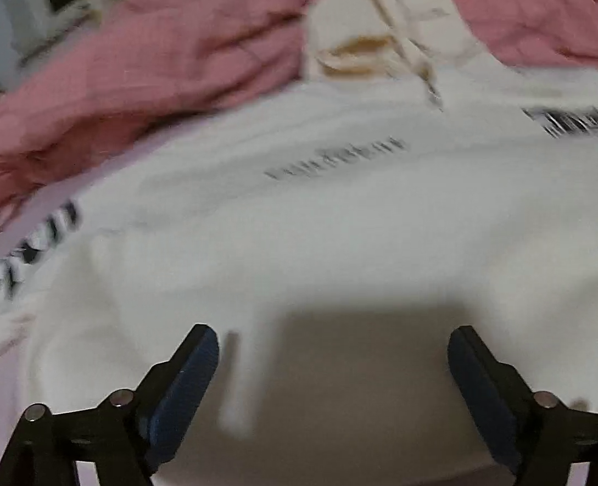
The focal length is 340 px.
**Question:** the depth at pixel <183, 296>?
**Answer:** 180 millimetres

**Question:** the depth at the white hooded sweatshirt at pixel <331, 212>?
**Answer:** 198 millimetres

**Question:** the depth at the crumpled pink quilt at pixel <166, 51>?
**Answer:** 364 millimetres

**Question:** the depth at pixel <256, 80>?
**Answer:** 413 millimetres

